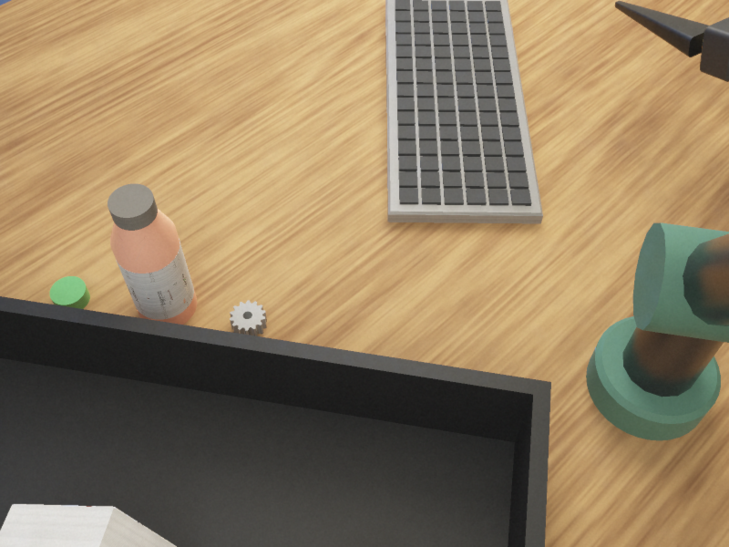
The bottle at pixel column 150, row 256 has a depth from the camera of 533 millimeters.
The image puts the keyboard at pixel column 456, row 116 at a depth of 725 millimeters.
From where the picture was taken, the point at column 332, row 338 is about 599 millimeters away.
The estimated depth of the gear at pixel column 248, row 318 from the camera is 605 millimeters.
